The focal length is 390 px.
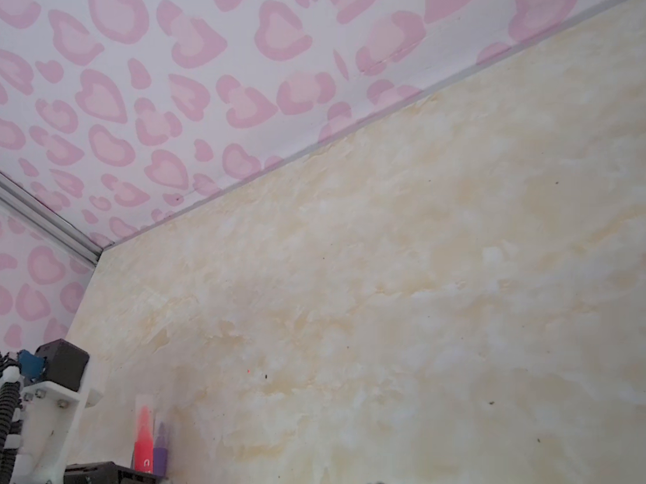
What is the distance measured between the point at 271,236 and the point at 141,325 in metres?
0.222

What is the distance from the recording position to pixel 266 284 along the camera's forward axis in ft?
1.387

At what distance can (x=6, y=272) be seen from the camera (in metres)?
0.611

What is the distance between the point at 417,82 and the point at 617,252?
0.293 m

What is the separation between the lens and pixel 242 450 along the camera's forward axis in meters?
0.317

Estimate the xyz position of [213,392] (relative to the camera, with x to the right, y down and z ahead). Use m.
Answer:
(-0.112, 0.143, 0.370)

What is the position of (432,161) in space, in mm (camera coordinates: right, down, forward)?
(101, -70, 408)

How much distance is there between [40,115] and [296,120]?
38.0 centimetres

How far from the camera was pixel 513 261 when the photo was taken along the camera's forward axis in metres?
0.309

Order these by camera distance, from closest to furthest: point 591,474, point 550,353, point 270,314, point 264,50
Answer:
point 591,474 < point 550,353 < point 270,314 < point 264,50

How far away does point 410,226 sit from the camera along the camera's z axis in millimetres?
374

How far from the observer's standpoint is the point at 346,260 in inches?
15.20

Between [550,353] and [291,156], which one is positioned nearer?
[550,353]

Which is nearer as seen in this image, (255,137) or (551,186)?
(551,186)

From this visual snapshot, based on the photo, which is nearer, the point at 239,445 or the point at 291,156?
the point at 239,445

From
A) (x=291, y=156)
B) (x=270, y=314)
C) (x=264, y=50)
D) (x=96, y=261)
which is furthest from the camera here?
(x=96, y=261)

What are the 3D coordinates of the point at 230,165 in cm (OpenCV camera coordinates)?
(-14.6, -10.8, 59.6)

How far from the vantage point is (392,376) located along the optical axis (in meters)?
0.298

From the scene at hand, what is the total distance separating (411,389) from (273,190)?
12.37 inches

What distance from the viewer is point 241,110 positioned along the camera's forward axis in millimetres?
532

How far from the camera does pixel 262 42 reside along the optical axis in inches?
18.52

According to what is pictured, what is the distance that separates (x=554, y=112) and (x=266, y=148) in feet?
1.110

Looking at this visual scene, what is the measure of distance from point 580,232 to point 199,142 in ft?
1.528
